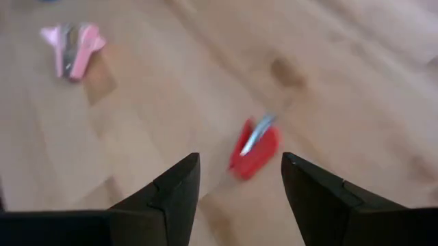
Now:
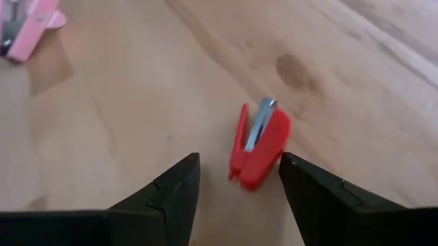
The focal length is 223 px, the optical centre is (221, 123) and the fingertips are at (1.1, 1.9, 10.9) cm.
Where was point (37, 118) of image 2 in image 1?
[97, 121]
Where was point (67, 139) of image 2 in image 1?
[121, 135]
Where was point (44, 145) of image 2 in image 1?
[105, 140]
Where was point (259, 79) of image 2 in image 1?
[257, 80]
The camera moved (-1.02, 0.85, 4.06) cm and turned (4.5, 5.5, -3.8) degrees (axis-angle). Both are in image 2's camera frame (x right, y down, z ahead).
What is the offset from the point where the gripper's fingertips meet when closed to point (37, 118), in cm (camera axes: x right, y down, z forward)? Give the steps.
Same point in image 1: (97, 121)
Lens distortion: small
With the camera's turn undone = (97, 121) rotated by (-4.5, -5.5, 3.8) degrees = (67, 129)
Disparity in x = 67 − 37 = 30 px
Pixels from centre = 67 − 221 = -154 px
Depth = (focal length × move right − pixels from centre × move ahead) ÷ disparity = (223 × (-1.02) − (-154) × 4.06) ÷ 30 = (-227.46 − (-625.24)) ÷ 30 = 397.78 ÷ 30 = 13.3 cm
Right of the camera ≈ -11.2 cm
Down from the camera ≈ -0.3 cm
From the fingertips = (right, down, depth) − fingertips = (-11.2, -0.3, 13.3) − (1.1, 1.9, 10.9) = (-12.3, -2.2, 2.4) cm
Would closing now pinch that exact spot? no
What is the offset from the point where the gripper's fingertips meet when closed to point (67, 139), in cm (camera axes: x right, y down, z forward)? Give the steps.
Same point in image 1: (121, 135)
Lens distortion: small
With the camera's turn undone = (121, 135) rotated by (-4.5, -5.5, 3.8) degrees = (92, 146)
Disparity in x = 92 − 67 = 25 px
Pixels from centre = 92 − 221 = -129 px
Depth = (focal length × move right − pixels from centre × move ahead) ÷ disparity = (223 × (-1.02) − (-129) × 4.06) ÷ 25 = (-227.46 − (-523.74)) ÷ 25 = 296.28 ÷ 25 = 11.9 cm
Right of the camera = (x − centre x) × depth ÷ focal length = (67 − 221) × 11.9 ÷ 223 = -8.2 cm
Down from the camera = (y − centre y) × depth ÷ focal length = (139 − 123) × 11.9 ÷ 223 = 0.9 cm
From the fingertips = (right, down, depth) − fingertips = (-8.2, 0.9, 11.9) − (1.1, 1.9, 10.9) = (-9.3, -1.0, 1.0) cm
Would closing now pinch that exact spot? no
